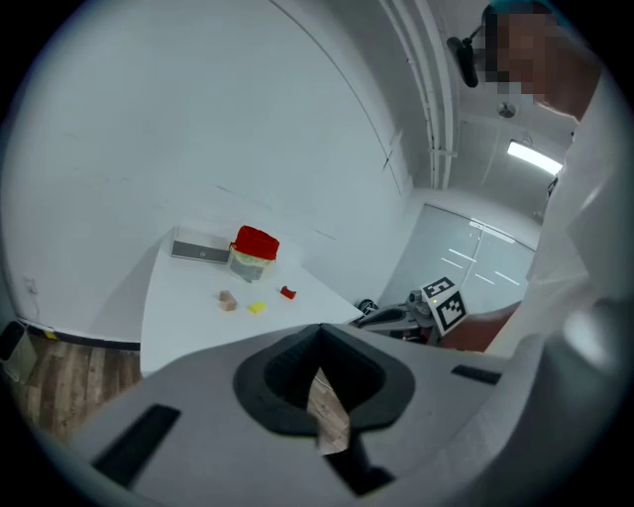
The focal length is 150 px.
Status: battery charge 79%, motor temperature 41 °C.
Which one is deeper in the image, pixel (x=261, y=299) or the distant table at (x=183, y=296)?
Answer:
It would be pixel (x=261, y=299).
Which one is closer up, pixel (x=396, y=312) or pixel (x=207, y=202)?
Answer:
Pixel (x=396, y=312) is nearer.
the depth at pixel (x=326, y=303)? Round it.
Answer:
Close to 72 cm.
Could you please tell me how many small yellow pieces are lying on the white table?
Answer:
There is one small yellow piece on the table.
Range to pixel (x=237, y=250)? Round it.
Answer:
I'd estimate 53 cm.
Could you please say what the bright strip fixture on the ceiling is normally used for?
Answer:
Lighting the room
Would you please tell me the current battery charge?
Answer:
The battery charge is 79%.
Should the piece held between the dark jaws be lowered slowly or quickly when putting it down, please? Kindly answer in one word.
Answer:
Slowly
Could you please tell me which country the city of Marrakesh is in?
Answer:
Morocco
